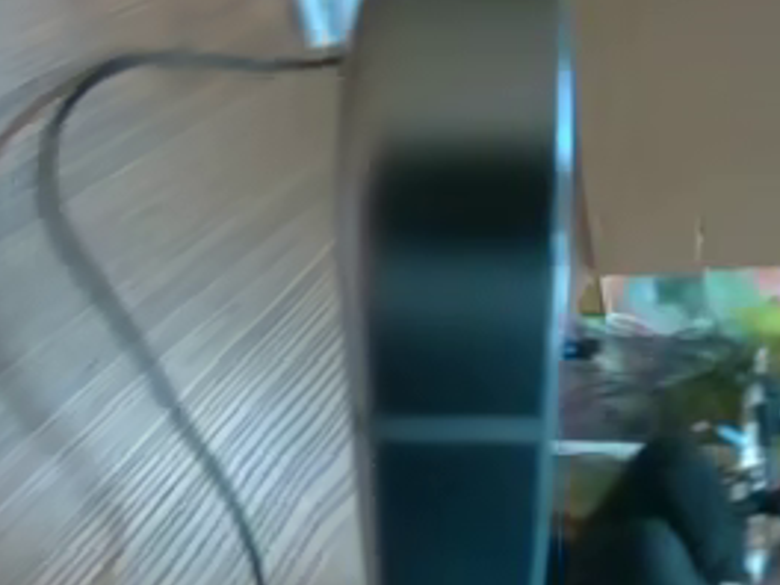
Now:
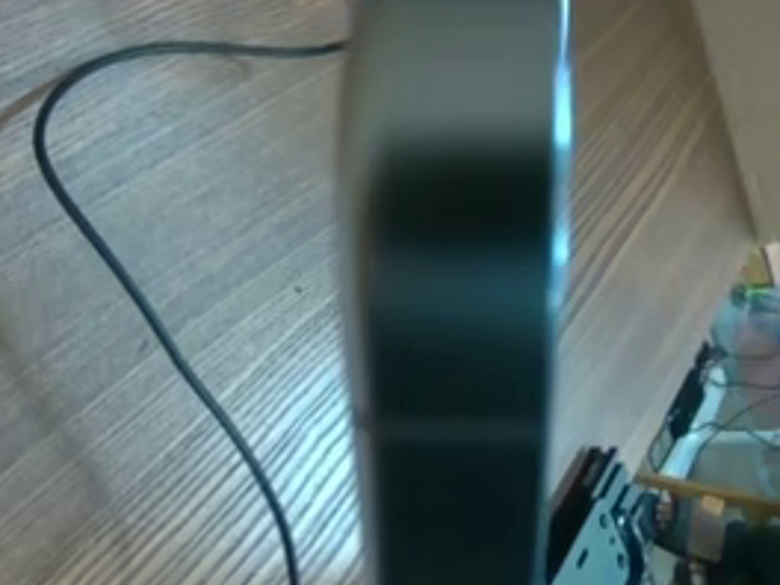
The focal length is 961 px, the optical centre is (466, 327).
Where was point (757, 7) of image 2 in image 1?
[617, 58]
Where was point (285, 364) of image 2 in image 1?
[217, 382]
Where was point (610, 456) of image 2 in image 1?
hidden
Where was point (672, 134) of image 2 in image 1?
hidden
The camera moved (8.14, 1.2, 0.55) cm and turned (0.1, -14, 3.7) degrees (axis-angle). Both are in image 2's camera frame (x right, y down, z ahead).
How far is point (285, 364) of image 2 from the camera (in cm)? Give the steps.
In image 1: (217, 382)
Lens distortion: small
With the camera's turn undone = (217, 382) rotated by (-0.1, 14, -3.7) degrees = (461, 390)
Shift in x = 461 − 285 = 176 px
Pixels from centre = 461 − 466 = -5 px
Depth = (focal length × move right − pixels from centre × move ahead) / shift = (961 × 8.14 − (-5) × 0.55) / 176 = (7822.54 − (-2.75)) / 176 = 7825.29 / 176 = 44.5 cm
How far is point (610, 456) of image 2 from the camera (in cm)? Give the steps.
In image 1: hidden, so can't triangulate
Depth by eye ≈ 65.4 cm
